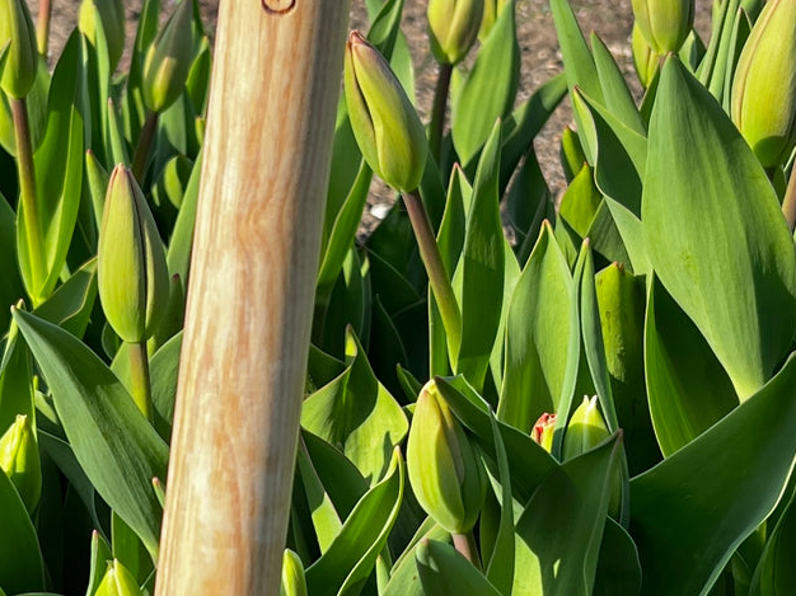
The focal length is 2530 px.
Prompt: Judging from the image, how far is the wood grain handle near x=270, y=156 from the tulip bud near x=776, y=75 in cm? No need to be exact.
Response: around 22 cm

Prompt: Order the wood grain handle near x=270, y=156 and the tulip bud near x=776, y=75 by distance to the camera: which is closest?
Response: the wood grain handle

